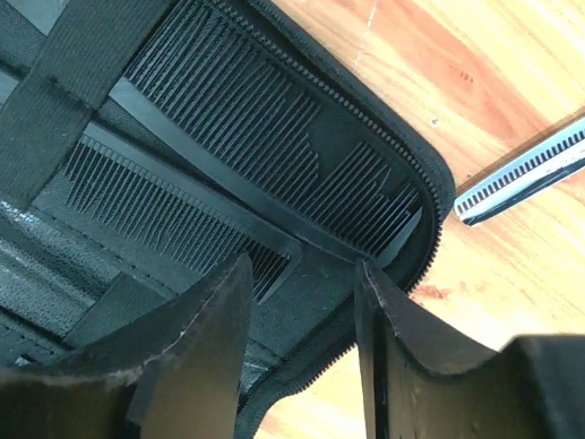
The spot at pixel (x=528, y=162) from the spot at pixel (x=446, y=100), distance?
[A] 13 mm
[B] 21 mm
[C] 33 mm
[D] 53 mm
[C] 33 mm
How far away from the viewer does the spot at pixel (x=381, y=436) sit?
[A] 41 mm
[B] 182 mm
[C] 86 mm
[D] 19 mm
[C] 86 mm
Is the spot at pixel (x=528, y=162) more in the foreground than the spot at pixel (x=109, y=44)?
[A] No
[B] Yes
[A] No
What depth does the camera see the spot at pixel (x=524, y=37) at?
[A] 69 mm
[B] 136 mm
[B] 136 mm
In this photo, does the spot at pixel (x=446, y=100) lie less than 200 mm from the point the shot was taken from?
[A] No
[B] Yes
[B] Yes
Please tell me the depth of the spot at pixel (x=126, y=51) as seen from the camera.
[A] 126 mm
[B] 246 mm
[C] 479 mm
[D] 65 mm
[A] 126 mm
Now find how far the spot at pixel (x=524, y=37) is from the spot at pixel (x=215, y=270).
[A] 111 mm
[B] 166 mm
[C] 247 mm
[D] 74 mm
[A] 111 mm
